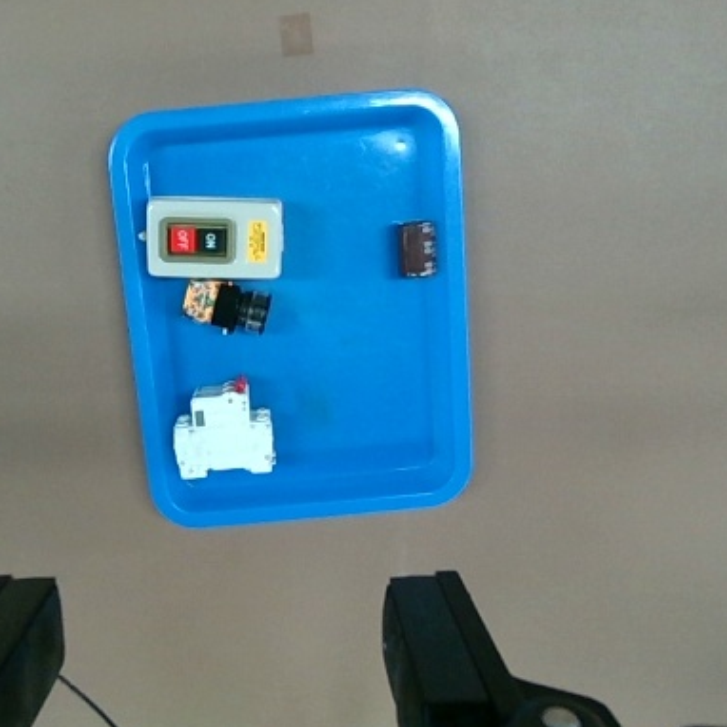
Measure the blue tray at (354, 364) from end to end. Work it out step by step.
Physical size ~ 33.0 cm
Opposite edges: (279, 100), (316, 516)
Size in the image = sqrt((316 - 279)**2 + (516 - 100)**2) = 418 px
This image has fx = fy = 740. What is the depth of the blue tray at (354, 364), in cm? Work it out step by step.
Distance = focal length * physical size / size in the image = 740 * 33.0 / 418 = 58.4 cm
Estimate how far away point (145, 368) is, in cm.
58.2
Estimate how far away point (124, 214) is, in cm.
55.7
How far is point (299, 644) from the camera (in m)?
0.666
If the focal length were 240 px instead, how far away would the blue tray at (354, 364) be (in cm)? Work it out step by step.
Distance = focal length * physical size / size in the image = 240 * 33.0 / 418 = 18.9 cm
